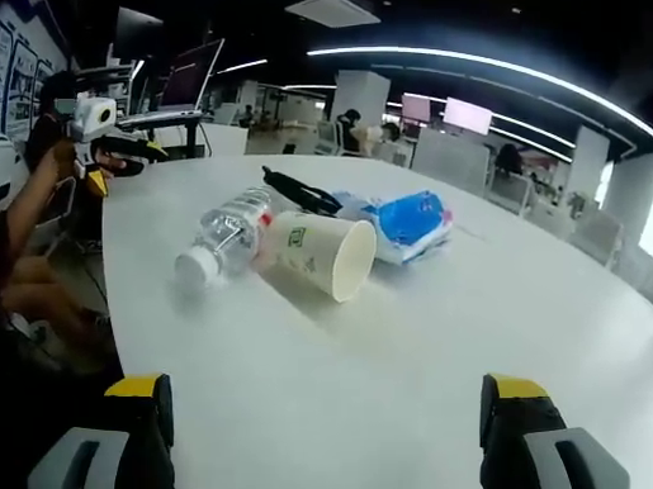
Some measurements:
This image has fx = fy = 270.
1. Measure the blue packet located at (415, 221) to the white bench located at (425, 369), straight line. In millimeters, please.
My estimate is 197 mm.
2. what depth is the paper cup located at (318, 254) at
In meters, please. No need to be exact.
It's 0.21 m away.
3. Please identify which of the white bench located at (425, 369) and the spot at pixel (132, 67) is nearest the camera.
It's the white bench located at (425, 369).
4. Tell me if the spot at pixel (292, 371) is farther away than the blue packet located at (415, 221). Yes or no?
no
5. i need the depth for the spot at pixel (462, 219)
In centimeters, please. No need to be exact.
Roughly 57 cm.
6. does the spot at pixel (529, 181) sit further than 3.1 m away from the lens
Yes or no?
no
